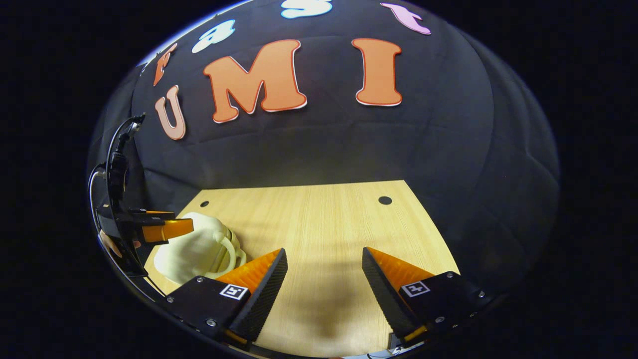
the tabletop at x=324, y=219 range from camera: 55 centimetres
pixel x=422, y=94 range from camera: 40 centimetres
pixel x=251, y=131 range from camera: 55 centimetres
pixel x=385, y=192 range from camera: 64 centimetres
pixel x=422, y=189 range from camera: 68 centimetres
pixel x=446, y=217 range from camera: 62 centimetres
